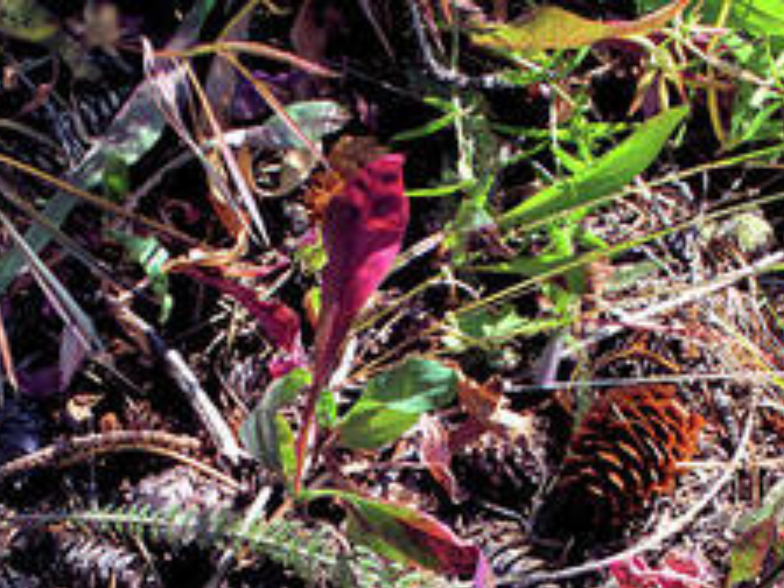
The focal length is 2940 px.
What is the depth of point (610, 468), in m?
0.898
